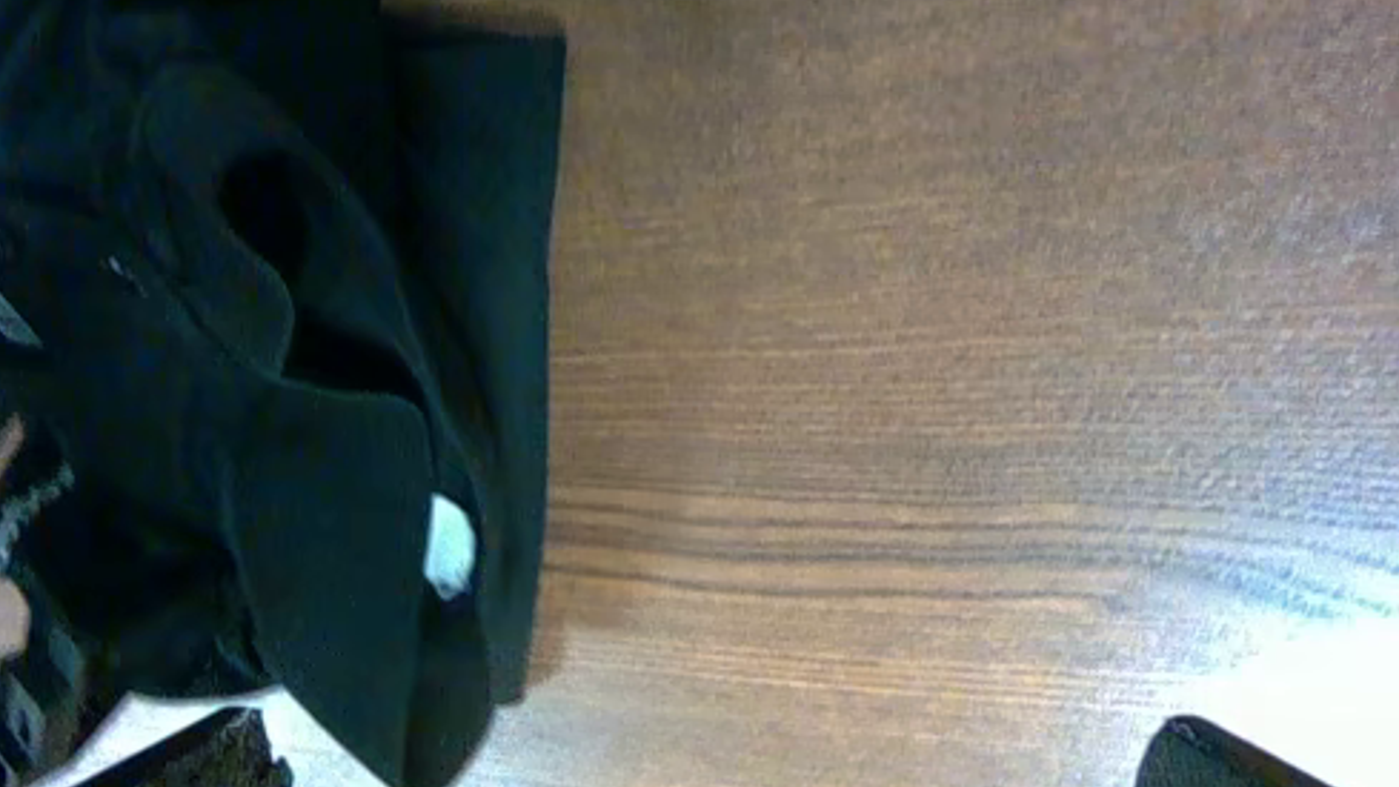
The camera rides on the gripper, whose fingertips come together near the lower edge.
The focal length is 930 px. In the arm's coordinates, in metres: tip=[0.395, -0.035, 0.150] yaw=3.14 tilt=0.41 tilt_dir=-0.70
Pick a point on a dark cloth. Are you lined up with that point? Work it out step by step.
Dark cloth: at (241, 184)
Going straight down, the gripper lands at: (900, 456)
Error right in the image: about -0.142 m
Error up in the image: about 0.068 m
Image right, in the arm's axes = (cos(yaw), sin(yaw)) = (cos(3.14), sin(3.14)) = (-1.000, 0.002)
Image up, in the arm's axes = (-sin(yaw), cos(yaw)) = (-0.002, -1.000)
Move = error right * image right + error up * image up = -0.142 * (-1.000, 0.002) + 0.068 * (-0.002, -1.000) = (0.142, -0.068) m
Goal = tip + move = (0.395, -0.035) + (0.142, -0.068) = (0.537, -0.103) m
Length of the move = sqrt(0.142^2 + (-0.068)^2) = 0.157 m
Lined up (within 0.02 m)? 0.157 >= 0.02, so no
